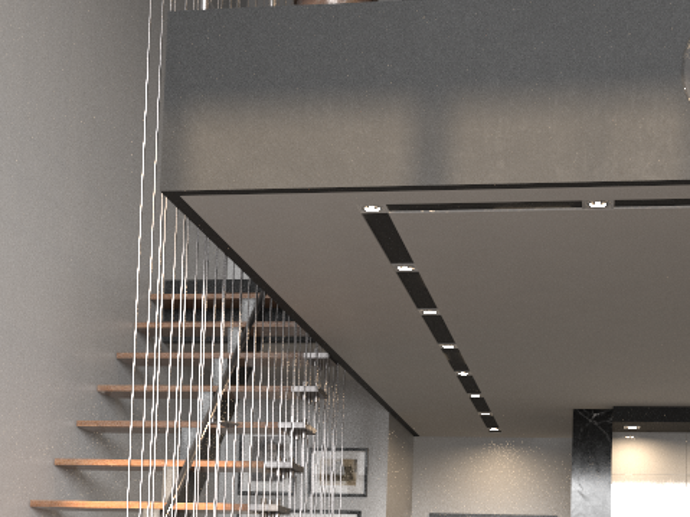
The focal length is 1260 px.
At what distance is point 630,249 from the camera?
4.62m

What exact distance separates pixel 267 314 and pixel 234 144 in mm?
3446

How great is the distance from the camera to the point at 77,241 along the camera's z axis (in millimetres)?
6509

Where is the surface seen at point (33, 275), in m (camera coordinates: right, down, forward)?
(-1.44, 0.09, 6.00)

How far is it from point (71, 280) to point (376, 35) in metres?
2.76

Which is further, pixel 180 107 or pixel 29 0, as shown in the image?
pixel 29 0

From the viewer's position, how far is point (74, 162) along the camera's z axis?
6.53 meters

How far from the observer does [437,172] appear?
4.05 meters

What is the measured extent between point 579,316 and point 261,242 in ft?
5.41

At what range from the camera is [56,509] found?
5.90m

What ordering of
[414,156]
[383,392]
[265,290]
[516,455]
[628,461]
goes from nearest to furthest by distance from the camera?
1. [414,156]
2. [265,290]
3. [383,392]
4. [628,461]
5. [516,455]

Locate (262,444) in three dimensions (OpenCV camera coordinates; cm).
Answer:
(-57, 127, 866)

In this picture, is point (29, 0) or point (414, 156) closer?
point (414, 156)

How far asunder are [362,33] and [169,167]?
748mm

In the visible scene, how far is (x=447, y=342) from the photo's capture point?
6314mm

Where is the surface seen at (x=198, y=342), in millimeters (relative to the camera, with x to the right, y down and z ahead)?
(-878, 502, 7632)

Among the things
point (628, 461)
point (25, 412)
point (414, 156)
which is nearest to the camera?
point (414, 156)

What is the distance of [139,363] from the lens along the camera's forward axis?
706cm

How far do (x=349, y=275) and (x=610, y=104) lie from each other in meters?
1.48

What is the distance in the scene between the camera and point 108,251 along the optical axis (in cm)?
691

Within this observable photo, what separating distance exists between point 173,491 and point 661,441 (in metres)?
4.83

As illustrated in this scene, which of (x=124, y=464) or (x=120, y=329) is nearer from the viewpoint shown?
(x=124, y=464)

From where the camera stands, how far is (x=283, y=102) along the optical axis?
4214 millimetres
